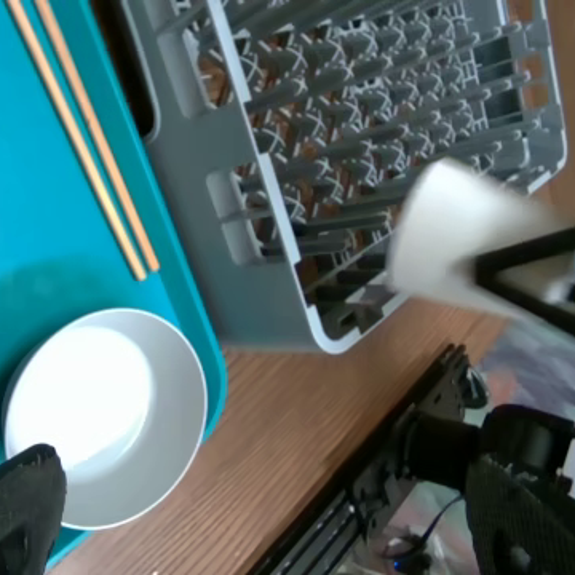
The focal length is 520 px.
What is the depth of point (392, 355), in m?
0.544
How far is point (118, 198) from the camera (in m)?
0.336
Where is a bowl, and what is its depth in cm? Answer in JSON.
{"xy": [104, 400], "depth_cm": 32.7}
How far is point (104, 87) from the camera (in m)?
0.320
